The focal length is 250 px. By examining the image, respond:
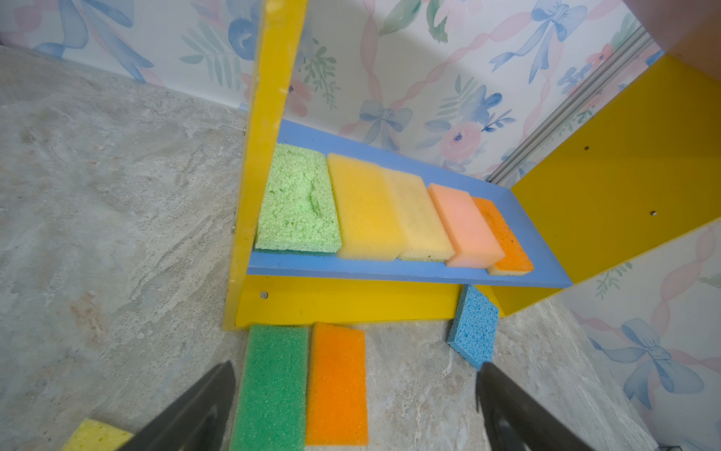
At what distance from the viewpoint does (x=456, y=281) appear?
0.300 meters

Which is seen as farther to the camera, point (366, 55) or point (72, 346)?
point (366, 55)

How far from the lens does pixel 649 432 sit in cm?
54.5

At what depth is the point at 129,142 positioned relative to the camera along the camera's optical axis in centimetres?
37.3

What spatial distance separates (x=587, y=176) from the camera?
401mm

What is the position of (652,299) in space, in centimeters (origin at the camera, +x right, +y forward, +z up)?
(66.7, 56.1, -14.0)

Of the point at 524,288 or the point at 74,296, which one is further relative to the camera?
the point at 524,288

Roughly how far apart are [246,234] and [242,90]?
0.480 metres

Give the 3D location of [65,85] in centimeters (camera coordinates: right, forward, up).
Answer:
(-43.6, 38.0, 20.7)

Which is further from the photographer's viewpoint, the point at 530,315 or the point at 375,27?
the point at 530,315

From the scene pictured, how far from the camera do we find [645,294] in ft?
1.874

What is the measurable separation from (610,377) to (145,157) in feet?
3.197

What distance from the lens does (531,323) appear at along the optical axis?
0.538 metres

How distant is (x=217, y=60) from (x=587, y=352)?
38.01 inches

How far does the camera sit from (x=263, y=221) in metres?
0.199

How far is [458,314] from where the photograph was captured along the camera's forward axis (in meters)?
0.433

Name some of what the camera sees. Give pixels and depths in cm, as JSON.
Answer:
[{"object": "green sponge", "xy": [273, 390], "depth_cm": 26.1}]

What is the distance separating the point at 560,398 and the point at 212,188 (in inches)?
27.05
